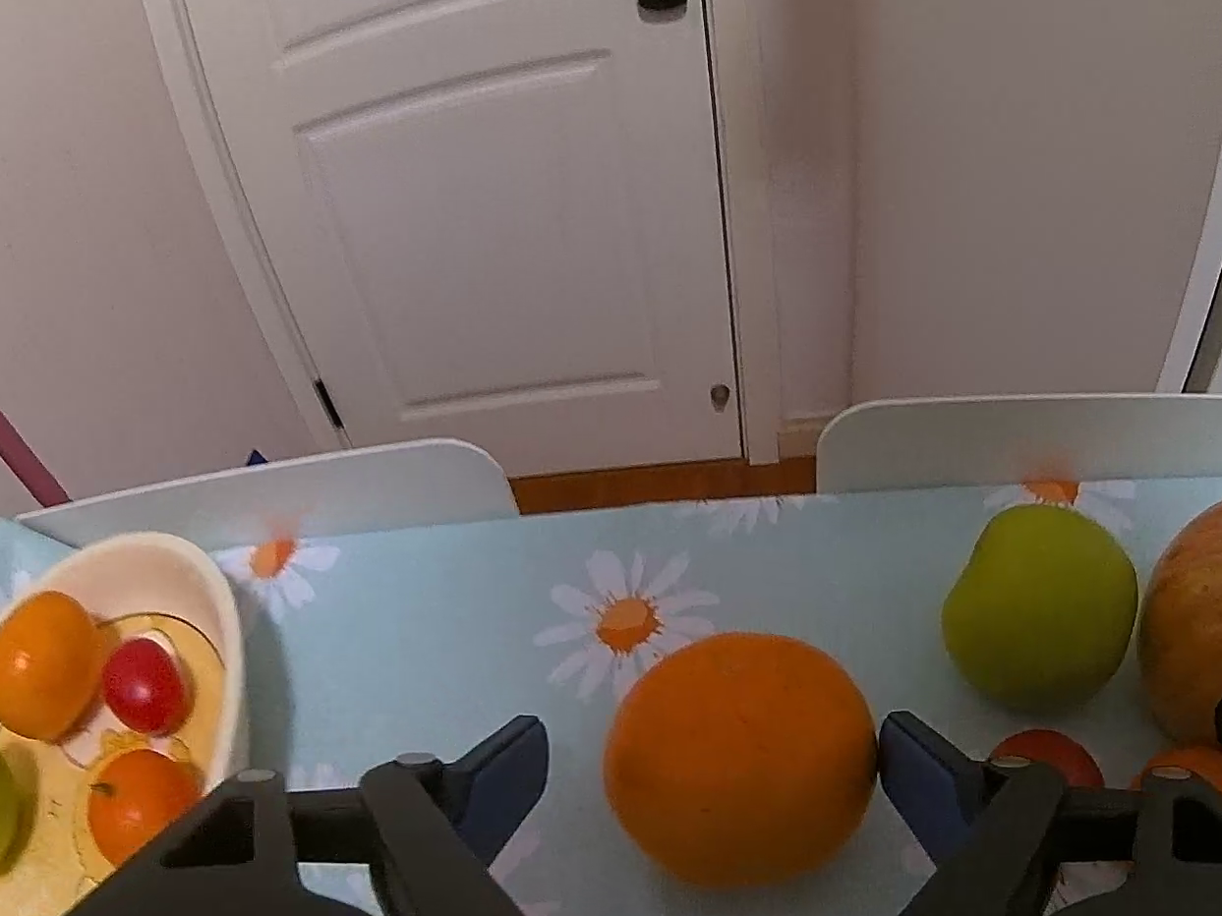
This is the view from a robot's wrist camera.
**Which has the shorter real-world length, the green fruit seen at column 1037, row 615 or the small red fruit seen at column 142, row 686?**
the small red fruit

**Given that the small red fruit seen at column 142, row 686 won't move, must the green fruit seen at column 1037, row 615 go left or right to reach it?**
left

**So the gripper opens to 10 cm. Is the small orange seen at column 742, row 748 narrow enough for it?**
yes

**The small red fruit seen at column 142, row 686 is the destination. Which way should the small orange seen at column 742, row 748 be pushed: left or right?**
left

